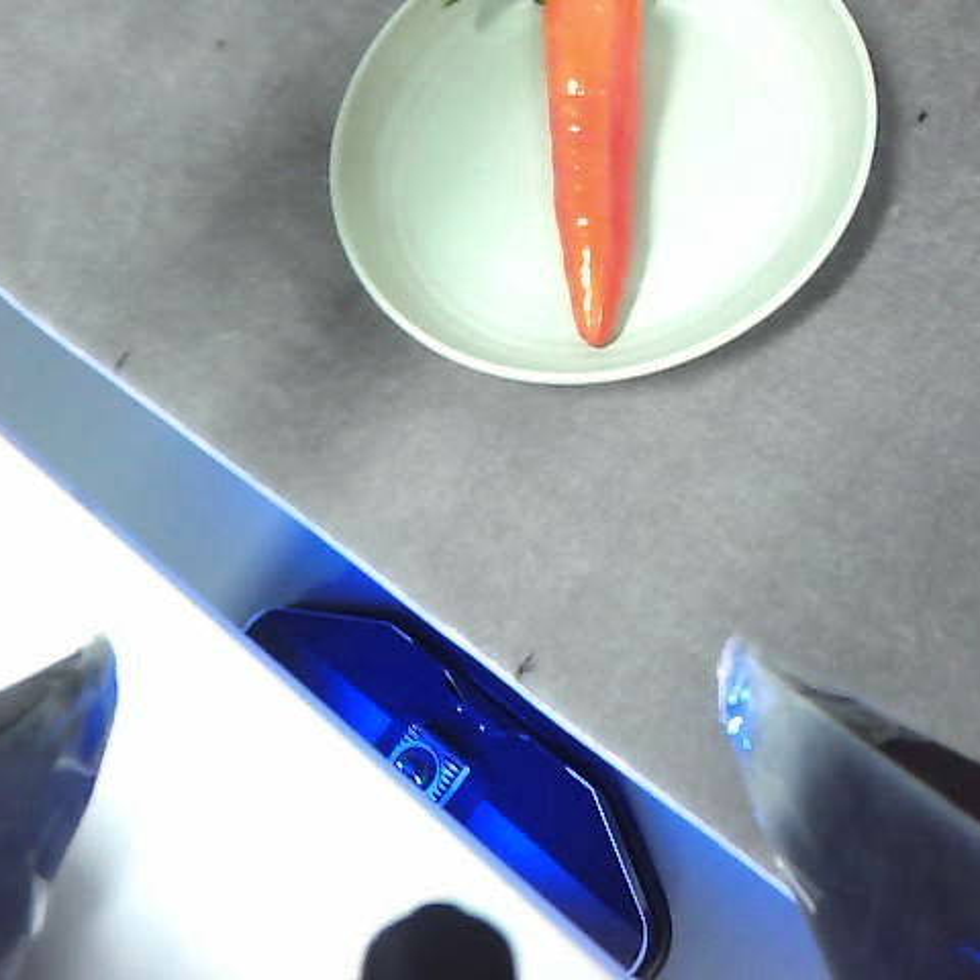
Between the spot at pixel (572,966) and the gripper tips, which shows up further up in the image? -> the gripper tips
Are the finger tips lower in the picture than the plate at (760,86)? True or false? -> true
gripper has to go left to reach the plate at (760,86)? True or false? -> false
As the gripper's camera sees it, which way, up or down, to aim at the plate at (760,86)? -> up
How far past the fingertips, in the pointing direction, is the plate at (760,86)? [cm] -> 26.8
